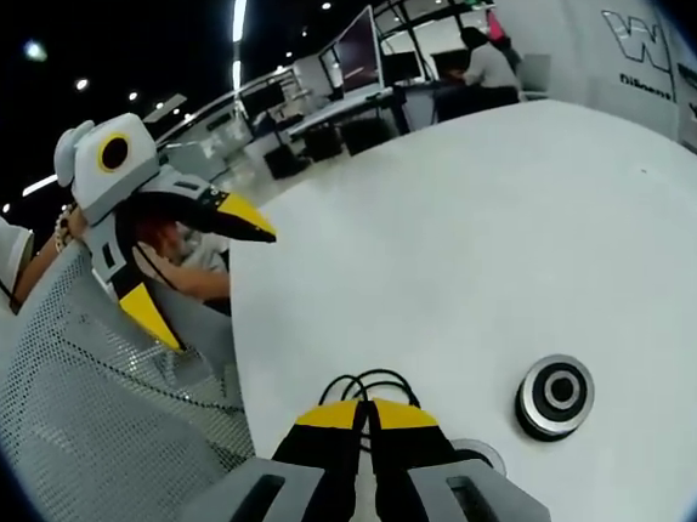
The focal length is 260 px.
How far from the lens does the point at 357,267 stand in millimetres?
229

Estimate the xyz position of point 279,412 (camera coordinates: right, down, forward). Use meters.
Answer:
(-0.047, 0.099, 0.145)

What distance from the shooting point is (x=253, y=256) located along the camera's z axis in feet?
1.070

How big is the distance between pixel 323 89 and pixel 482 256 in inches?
189.34

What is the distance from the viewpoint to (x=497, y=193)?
0.795 feet

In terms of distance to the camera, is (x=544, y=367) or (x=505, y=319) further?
(x=505, y=319)

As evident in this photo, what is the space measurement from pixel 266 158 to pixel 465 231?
139.20 inches

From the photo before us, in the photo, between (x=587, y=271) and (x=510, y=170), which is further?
(x=510, y=170)

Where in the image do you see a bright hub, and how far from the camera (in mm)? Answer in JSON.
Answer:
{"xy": [556, 393], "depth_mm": 77}

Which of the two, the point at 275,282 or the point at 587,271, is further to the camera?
the point at 275,282

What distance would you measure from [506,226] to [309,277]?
19.3 centimetres

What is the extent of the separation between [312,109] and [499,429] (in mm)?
4524

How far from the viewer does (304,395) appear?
0.493 feet

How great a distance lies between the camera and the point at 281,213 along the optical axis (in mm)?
405

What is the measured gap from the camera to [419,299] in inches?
6.98

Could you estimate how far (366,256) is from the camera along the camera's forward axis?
237 millimetres

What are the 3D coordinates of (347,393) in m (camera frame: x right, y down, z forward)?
(-0.001, 0.081, 0.141)

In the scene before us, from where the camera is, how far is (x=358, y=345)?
16.7 centimetres
